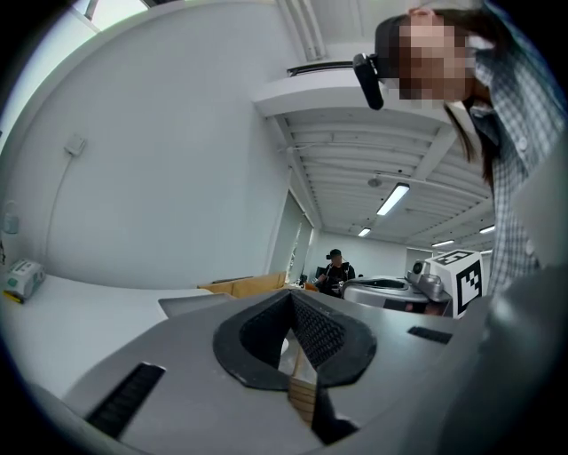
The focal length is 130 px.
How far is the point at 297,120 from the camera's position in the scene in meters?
1.40

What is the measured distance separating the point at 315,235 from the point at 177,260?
4813 millimetres

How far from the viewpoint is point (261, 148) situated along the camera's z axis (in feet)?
4.28

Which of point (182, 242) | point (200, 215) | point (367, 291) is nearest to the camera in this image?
point (367, 291)

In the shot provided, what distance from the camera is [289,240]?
125.50 inches

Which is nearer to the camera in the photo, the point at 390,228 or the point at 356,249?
the point at 390,228

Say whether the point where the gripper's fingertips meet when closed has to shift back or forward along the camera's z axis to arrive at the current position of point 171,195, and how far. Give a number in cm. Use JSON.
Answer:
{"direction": "forward", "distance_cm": 51.0}

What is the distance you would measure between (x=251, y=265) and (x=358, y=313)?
157.1 centimetres

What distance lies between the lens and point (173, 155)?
0.57 m

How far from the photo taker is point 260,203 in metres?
1.50

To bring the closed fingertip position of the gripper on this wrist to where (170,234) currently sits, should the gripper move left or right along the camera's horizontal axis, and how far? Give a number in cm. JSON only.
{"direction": "left", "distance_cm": 68.9}

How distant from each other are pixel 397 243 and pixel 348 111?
530.0 cm

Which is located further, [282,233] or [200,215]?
[282,233]

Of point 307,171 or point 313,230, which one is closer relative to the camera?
point 307,171

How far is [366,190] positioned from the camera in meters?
2.44

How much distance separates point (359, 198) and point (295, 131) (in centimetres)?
209.5

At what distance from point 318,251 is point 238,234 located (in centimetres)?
440.1

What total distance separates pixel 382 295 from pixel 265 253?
1.77 metres

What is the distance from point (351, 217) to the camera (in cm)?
402.7

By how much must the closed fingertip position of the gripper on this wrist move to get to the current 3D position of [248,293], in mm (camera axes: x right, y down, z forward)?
(-426, 699, 1287)

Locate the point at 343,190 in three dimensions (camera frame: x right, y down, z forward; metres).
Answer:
(1.255, -0.797, 2.705)

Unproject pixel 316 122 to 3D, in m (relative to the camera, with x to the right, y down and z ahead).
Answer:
(0.373, -1.287, 1.366)

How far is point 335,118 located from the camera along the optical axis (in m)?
1.25

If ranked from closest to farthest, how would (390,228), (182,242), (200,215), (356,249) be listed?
(182,242), (200,215), (390,228), (356,249)

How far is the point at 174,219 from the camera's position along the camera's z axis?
2.166 feet

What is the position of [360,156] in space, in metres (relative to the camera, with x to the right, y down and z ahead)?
(1.096, -1.035, 1.677)

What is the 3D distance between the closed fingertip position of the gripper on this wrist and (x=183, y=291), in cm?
79.5
